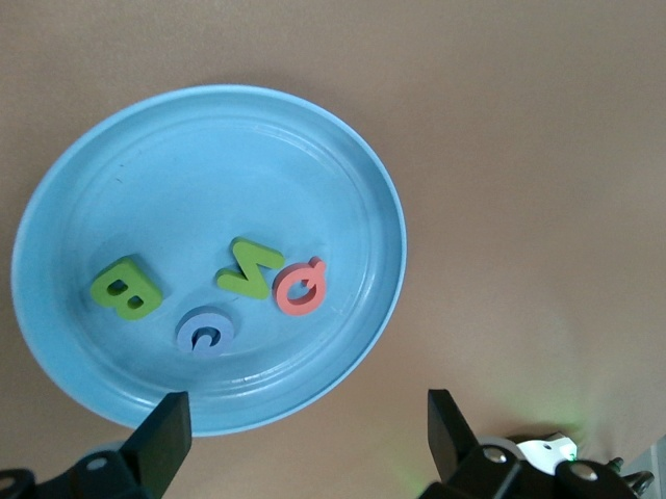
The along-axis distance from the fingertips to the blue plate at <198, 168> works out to 5 cm.
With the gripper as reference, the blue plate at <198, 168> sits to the left.
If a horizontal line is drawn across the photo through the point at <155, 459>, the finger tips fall above it.
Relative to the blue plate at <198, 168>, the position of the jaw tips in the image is lower.
